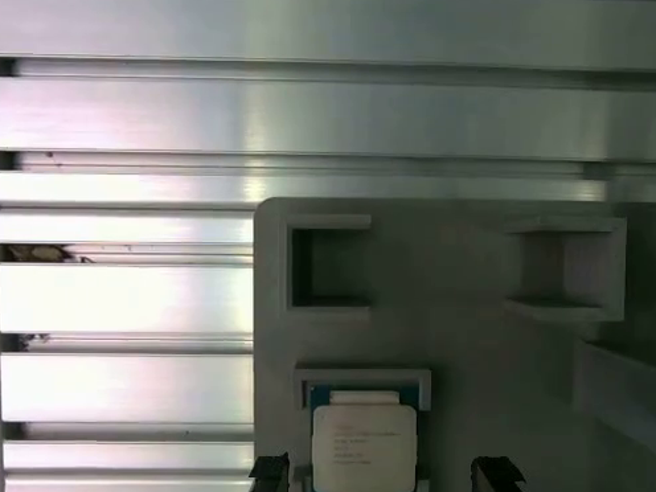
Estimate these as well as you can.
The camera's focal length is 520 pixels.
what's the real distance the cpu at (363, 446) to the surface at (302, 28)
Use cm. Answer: 17.8 cm
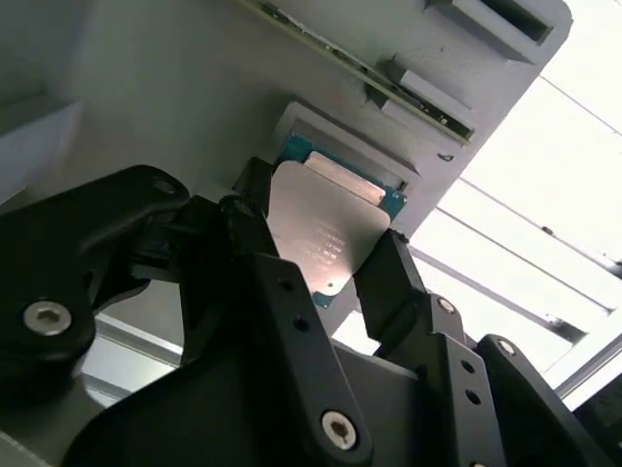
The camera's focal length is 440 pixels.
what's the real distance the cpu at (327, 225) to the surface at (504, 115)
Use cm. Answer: 8.3 cm
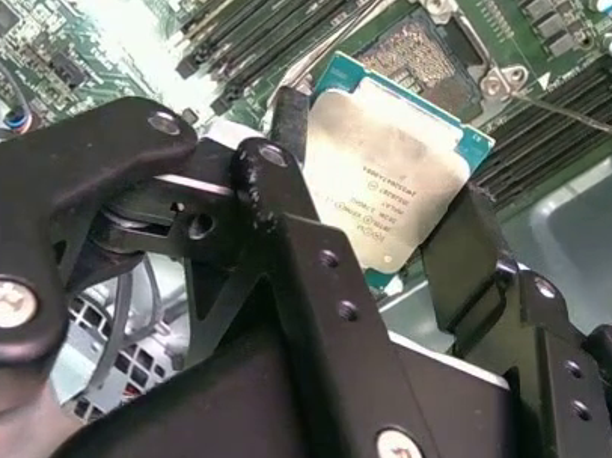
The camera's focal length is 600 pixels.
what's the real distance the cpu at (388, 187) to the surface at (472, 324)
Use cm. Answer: 4.0 cm
